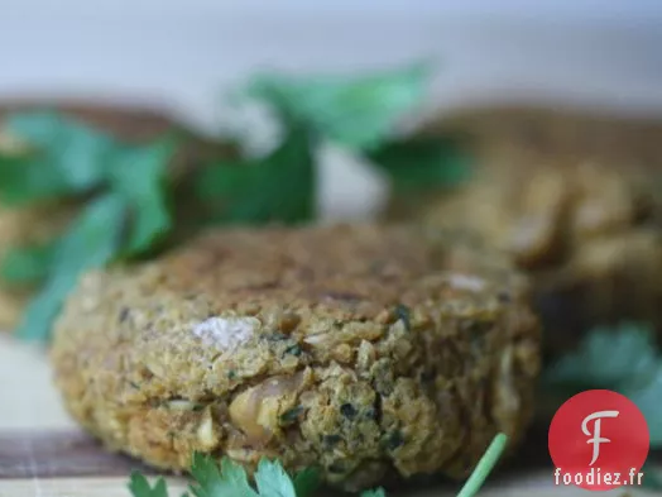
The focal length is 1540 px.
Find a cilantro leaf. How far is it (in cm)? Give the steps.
Pixel: (344, 103)
Opposite edges: (246, 95), (421, 101)
Apparent span = sqrt((421 - 246)^2 + (101 - 95)^2) = 175 px
Actual span: about 2.8 cm
Distance from the camera = focal length * actual span / apparent span = 1540 * 2.8 / 175 = 24.6 cm
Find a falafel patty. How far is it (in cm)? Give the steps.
Pixel: (305, 350)
Opposite edges: (51, 354), (536, 350)
Apparent span = sqrt((536 - 51)^2 + (354 - 350)^2) = 485 px
Actual span: about 5.9 cm
Distance from the camera = focal length * actual span / apparent span = 1540 * 5.9 / 485 = 18.7 cm
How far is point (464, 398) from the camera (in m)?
0.186
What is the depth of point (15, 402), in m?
0.208
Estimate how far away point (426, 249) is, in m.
0.208
